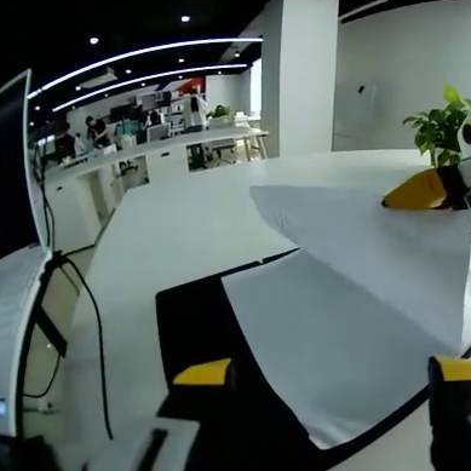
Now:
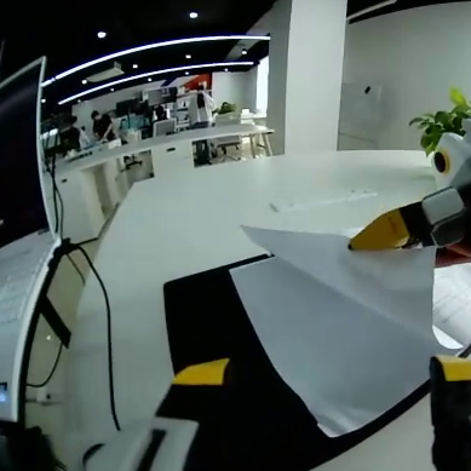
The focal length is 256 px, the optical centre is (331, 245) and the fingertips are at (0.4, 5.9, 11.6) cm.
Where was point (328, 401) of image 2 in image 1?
[320, 412]
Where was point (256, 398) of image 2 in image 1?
[247, 410]
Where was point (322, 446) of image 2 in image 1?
[314, 458]
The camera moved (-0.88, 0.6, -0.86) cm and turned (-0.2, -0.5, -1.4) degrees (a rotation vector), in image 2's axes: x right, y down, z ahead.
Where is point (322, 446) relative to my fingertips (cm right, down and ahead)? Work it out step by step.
Match in image 1: (314, 458)
Lens distortion: too large to triangulate
Estimated depth ≈ 17.2 cm
Right of the camera ≈ -0.8 cm
Down from the camera ≈ 17.5 cm
Offset = (right, down, depth) - fingertips = (-0.8, 17.5, 17.2) - (0.4, 5.9, 11.6) = (-1.2, 11.6, 5.6) cm
Between the fingers? no
